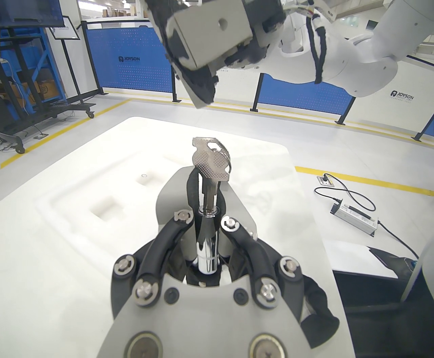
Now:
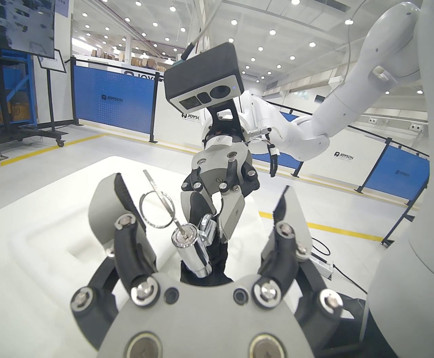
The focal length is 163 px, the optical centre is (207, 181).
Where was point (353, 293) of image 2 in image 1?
[399, 251]
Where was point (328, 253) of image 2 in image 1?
[373, 209]
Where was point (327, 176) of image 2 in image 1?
[380, 121]
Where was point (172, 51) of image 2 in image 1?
out of view
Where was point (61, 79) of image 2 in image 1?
[77, 47]
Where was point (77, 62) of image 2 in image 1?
[89, 25]
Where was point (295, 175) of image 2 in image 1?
[341, 123]
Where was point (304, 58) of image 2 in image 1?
out of view
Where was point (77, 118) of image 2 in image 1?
[101, 87]
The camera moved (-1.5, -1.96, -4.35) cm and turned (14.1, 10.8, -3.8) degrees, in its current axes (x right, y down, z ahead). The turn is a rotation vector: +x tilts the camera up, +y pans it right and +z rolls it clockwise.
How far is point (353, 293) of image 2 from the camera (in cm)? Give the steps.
Same point in image 1: (399, 251)
Lens distortion: too large to triangulate
Estimated depth ≈ 103.7 cm
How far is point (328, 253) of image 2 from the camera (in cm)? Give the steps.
Same point in image 1: (373, 209)
Lens distortion: too large to triangulate
Estimated depth ≈ 138.5 cm
